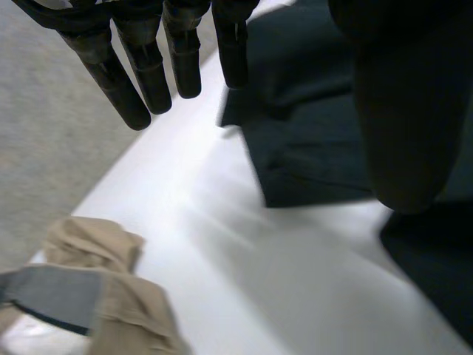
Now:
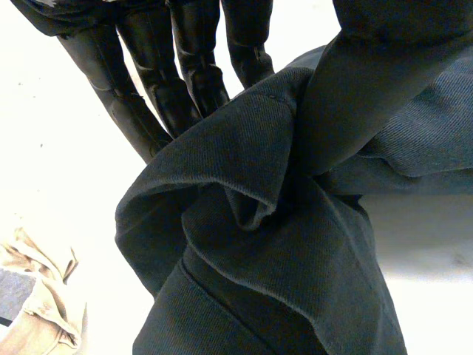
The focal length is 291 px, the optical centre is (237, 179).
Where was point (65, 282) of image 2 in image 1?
[131, 272]
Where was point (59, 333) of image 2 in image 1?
[149, 339]
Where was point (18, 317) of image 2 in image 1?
[98, 327]
